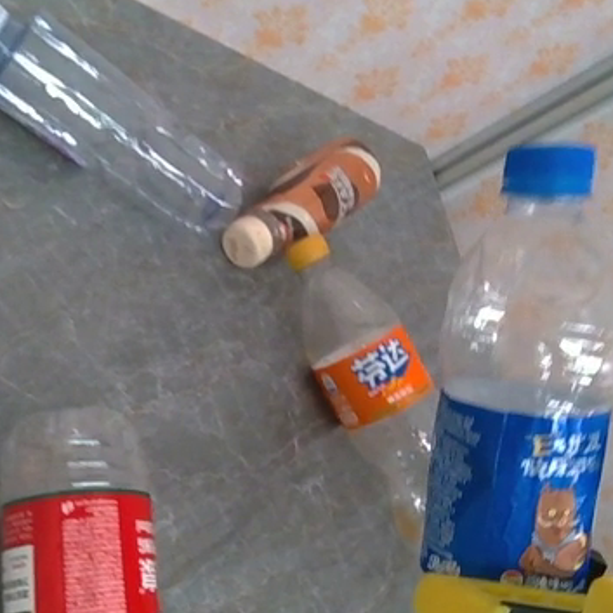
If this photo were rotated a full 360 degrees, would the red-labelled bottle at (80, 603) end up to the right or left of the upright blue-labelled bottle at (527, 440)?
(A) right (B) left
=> (B)
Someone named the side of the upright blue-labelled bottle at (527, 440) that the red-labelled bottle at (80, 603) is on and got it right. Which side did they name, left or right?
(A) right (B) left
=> (B)
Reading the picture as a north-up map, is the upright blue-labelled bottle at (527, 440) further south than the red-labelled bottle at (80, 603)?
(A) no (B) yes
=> (A)
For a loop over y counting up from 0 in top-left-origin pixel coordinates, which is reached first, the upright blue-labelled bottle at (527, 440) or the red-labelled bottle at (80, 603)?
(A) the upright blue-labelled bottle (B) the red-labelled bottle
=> (A)
